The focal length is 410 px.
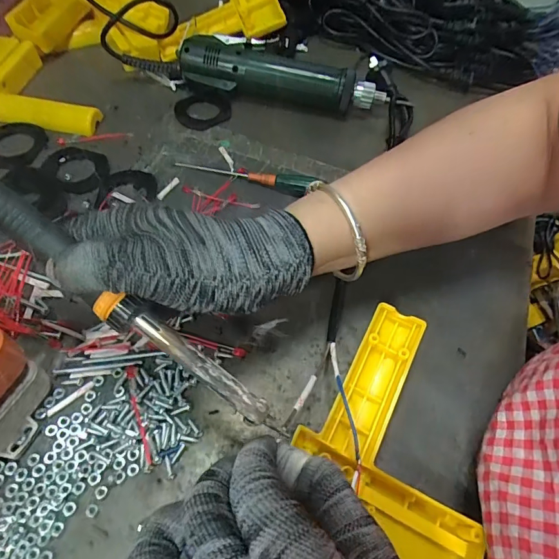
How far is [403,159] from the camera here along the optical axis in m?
0.263

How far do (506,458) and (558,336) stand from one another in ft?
3.212

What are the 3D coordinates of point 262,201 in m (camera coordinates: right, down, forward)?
(-0.015, -0.070, 0.367)

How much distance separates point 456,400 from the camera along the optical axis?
28.9 centimetres

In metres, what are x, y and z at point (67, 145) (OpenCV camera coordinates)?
(-0.203, -0.128, 0.391)

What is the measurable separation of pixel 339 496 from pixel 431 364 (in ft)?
0.517

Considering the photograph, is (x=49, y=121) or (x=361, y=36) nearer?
(x=49, y=121)

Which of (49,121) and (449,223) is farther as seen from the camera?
(49,121)

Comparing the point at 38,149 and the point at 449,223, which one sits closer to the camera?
the point at 449,223

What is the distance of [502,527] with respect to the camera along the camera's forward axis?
0.634 ft

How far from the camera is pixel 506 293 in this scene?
0.340 m

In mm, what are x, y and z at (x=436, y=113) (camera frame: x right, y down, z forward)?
(191, -202, 494)

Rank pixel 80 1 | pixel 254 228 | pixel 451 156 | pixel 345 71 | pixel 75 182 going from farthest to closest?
pixel 80 1 > pixel 345 71 > pixel 75 182 > pixel 451 156 > pixel 254 228

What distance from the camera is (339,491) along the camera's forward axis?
0.594 ft

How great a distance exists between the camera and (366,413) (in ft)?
0.837

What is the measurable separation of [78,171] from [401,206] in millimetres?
290

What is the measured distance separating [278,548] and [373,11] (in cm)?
56.0

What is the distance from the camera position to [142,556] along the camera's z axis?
152 mm

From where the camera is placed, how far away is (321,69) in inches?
16.51

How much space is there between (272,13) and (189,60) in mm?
113

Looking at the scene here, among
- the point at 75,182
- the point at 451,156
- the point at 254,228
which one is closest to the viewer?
the point at 254,228

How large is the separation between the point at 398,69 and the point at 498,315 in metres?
0.327

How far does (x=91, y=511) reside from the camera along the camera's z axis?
0.236 m
